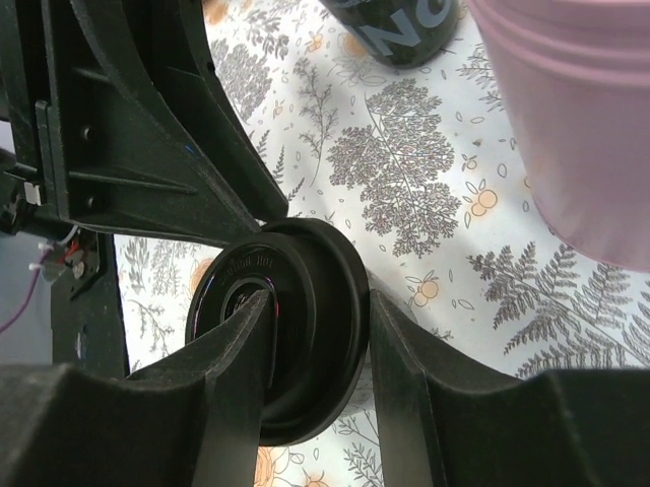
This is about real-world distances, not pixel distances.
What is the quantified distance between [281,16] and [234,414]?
0.40 m

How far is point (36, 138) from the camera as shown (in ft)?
0.50

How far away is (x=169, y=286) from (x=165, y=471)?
1.089ft

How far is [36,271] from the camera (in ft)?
1.76

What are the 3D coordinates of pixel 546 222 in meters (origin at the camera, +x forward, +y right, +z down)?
(0.201, 0.112, -0.013)

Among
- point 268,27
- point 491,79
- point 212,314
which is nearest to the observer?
point 212,314

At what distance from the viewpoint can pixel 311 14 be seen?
361mm

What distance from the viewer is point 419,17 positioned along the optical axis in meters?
0.23

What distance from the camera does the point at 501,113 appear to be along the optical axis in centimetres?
23.2

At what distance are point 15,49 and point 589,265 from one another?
9.82 inches

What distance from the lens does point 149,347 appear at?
1.161 ft

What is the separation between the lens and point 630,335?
170 millimetres

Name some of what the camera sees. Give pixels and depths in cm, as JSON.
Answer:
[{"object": "glossy black round lid", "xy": [305, 264], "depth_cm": 14.0}]

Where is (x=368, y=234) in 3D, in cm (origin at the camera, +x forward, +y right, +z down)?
(26.0, 2.8, -0.9)

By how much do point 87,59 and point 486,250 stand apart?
0.20 m

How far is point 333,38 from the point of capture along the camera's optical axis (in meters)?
0.33

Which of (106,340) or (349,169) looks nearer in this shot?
(349,169)

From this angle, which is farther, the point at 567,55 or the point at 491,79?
the point at 491,79
